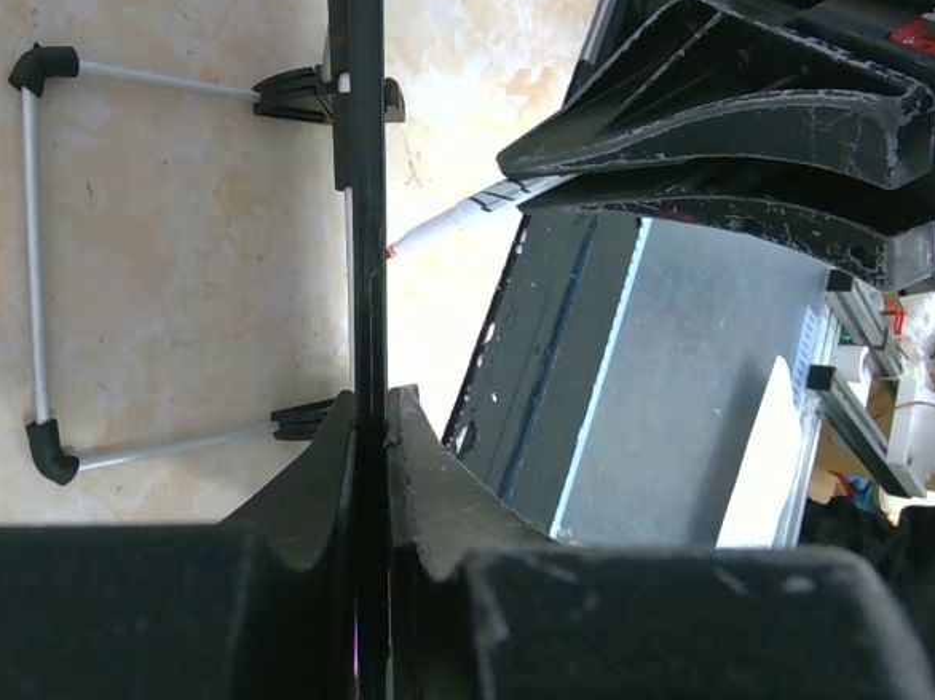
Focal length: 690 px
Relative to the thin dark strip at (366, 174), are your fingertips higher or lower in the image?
Lower.
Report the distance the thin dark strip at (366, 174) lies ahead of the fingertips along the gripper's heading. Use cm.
0.9 centimeters.
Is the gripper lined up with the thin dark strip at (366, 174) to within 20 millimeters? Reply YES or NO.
NO.
